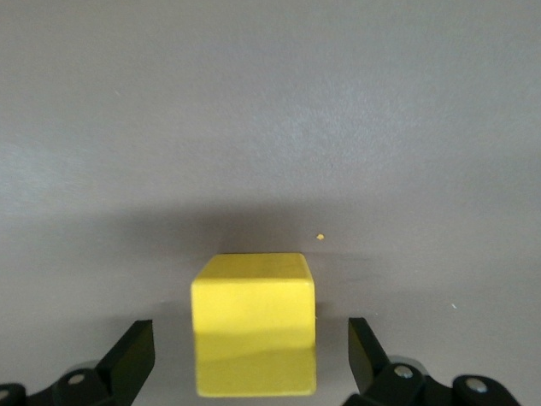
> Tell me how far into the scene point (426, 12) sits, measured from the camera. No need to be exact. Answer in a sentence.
Relative to the camera, point (426, 12) sits at a depth of 0.16 meters.
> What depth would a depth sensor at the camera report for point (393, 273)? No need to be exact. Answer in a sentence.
In this image, the depth of point (393, 273) is roughly 0.17 meters.
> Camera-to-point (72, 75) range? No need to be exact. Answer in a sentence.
In this image, the depth of point (72, 75) is roughly 0.17 meters.
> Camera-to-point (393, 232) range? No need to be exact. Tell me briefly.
The depth of point (393, 232) is 0.17 meters.
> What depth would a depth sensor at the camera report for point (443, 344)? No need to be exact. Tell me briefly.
The picture puts point (443, 344) at a depth of 0.17 meters.
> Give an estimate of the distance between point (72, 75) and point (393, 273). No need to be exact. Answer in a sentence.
A straight line from point (72, 75) to point (393, 273) would be 0.19 meters long.
